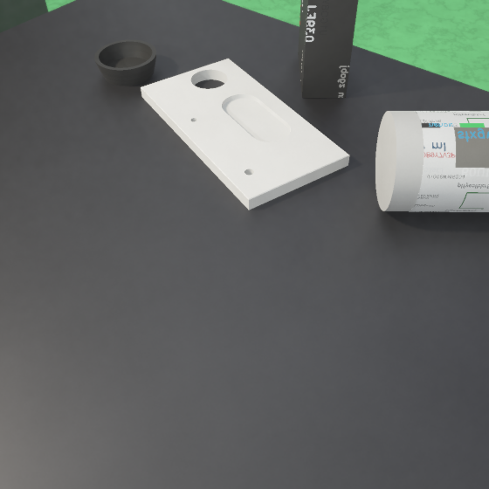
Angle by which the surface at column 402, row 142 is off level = 31 deg
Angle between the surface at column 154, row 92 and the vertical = 89 deg
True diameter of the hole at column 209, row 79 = 1 inch
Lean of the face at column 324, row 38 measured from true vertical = 0 deg
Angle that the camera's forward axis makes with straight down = 43 deg
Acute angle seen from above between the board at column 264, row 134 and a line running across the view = 58 deg
